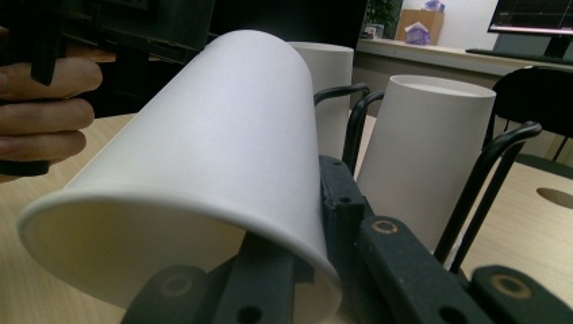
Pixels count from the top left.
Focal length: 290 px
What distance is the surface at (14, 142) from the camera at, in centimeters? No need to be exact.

About 15 cm.

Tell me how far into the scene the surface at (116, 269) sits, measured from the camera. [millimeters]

About 102 mm.

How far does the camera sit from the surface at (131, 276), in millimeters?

About 106 mm.

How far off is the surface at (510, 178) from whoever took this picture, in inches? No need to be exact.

About 16 in.

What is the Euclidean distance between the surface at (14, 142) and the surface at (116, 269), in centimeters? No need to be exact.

About 11 cm.

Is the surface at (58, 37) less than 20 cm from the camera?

Yes.

